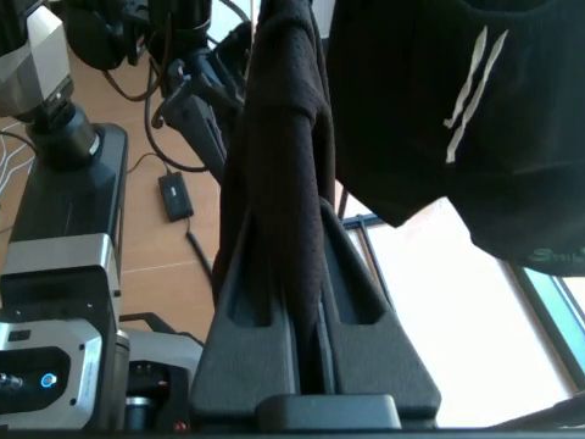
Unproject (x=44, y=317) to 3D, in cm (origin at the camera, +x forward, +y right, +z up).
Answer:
(47.2, -31.8, -12.6)

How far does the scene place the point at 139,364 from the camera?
37.93 inches

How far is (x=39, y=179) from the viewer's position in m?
0.557

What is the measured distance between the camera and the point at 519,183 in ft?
1.833

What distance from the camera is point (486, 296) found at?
1297 millimetres

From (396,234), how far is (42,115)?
3.903ft

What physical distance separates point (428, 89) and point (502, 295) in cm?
98.8

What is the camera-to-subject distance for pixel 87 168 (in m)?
0.567

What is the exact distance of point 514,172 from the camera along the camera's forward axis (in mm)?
545

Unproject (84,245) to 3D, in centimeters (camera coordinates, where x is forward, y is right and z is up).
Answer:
(50.5, -28.1, -3.6)

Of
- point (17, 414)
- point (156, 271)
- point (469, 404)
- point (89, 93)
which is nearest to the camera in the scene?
point (17, 414)

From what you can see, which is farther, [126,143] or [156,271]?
[156,271]

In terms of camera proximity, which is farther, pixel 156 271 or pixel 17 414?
pixel 156 271

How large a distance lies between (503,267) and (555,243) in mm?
802

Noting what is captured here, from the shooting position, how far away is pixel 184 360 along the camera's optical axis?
95.6 cm

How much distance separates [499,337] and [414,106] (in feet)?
3.094

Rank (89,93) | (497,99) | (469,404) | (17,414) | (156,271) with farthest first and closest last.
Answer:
(89,93) → (156,271) → (469,404) → (497,99) → (17,414)

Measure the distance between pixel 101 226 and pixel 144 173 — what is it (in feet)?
3.888

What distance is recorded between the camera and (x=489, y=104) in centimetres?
50.5

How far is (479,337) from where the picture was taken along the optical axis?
122.7 centimetres

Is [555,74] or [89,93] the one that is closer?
[555,74]

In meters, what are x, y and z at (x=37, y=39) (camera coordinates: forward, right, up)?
(0.414, -0.288, 0.203)

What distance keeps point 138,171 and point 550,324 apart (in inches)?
62.46
